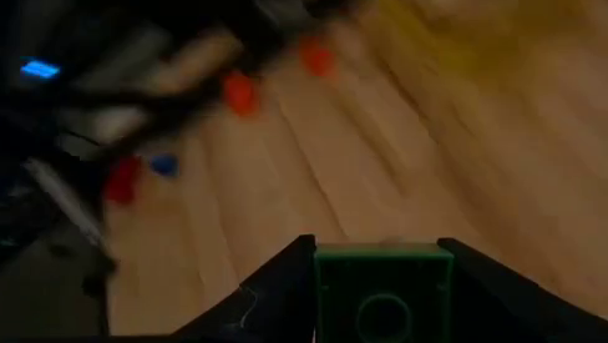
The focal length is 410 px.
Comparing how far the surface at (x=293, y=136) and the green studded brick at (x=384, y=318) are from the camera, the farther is the surface at (x=293, y=136).
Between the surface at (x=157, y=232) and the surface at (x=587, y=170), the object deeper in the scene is the surface at (x=157, y=232).
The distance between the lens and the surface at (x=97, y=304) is 22.7 inches.
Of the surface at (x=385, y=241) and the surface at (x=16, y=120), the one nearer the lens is the surface at (x=385, y=241).
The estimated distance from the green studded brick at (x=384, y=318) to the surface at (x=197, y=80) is 25.8 inches.
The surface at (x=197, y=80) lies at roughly 27.1 inches from the camera.
